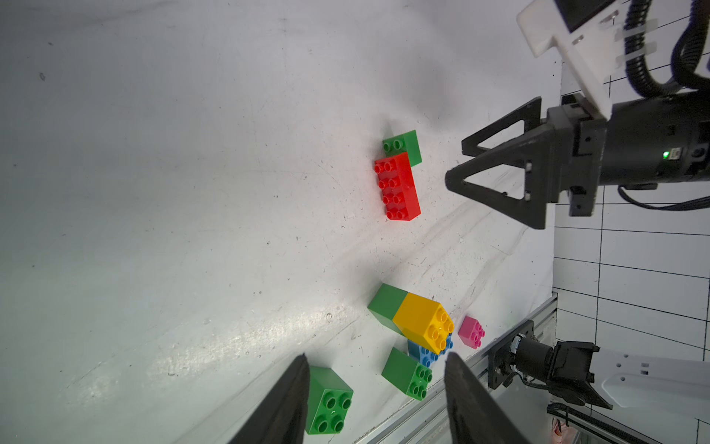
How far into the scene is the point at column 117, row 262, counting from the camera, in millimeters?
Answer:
145 millimeters.
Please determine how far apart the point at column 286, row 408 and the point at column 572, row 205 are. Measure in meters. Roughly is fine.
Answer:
0.22 meters.
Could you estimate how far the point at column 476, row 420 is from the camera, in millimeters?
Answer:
65 millimeters.
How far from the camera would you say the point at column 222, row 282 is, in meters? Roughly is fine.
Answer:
0.18 meters.
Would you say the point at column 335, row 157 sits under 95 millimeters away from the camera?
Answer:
Nope.
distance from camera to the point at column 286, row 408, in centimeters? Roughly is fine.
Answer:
7 centimeters.
